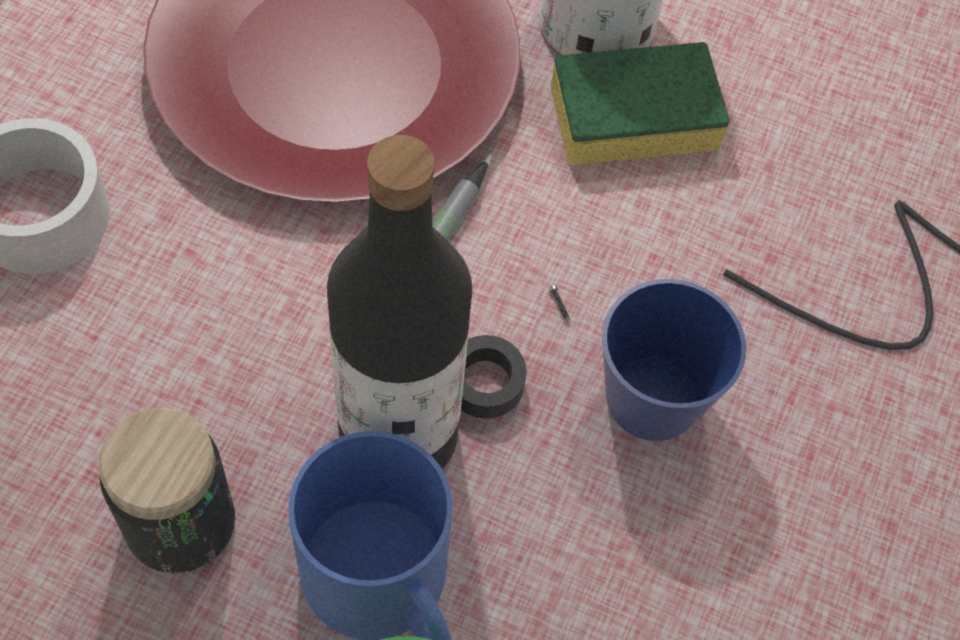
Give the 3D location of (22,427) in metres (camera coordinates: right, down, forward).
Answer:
(-0.287, 0.067, 0.889)

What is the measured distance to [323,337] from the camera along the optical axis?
931mm

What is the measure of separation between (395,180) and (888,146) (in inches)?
20.58

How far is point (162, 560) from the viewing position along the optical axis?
82.3cm

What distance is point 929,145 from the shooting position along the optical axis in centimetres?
103.1

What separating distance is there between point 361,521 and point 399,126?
297mm

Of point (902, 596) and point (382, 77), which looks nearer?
point (902, 596)

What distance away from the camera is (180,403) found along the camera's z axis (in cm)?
90.3

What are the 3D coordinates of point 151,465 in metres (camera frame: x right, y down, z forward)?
(-0.179, 0.079, 0.772)

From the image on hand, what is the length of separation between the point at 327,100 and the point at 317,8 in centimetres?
8.5

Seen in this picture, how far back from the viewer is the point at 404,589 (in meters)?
0.765

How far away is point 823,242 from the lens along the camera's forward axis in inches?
38.84

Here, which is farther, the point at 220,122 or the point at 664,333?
the point at 220,122

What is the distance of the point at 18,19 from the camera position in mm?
1040

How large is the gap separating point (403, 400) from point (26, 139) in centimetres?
35.7

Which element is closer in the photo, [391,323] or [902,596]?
[391,323]

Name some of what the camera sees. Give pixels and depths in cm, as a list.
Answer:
- cup [669,356]: 92.8 cm

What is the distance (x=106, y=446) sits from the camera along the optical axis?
2.544 feet
